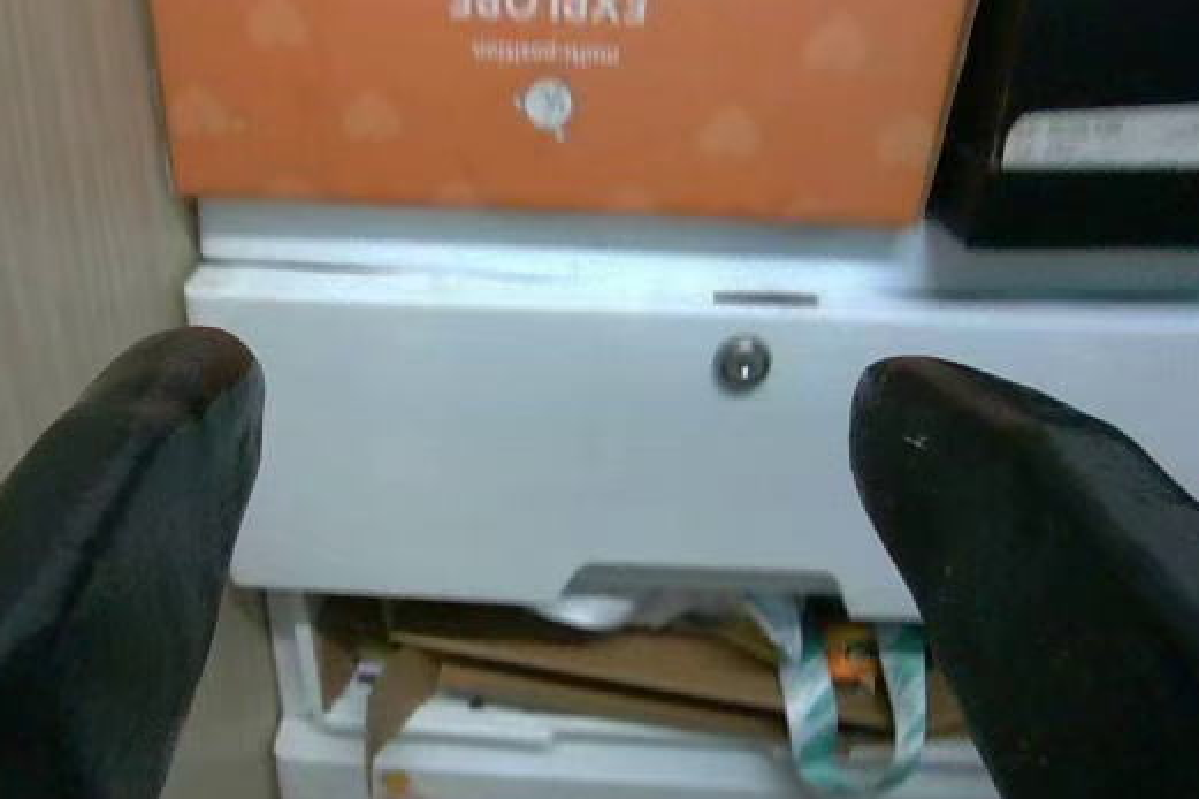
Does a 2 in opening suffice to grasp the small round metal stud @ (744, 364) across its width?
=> Yes
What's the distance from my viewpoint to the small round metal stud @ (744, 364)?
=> 35.4 cm
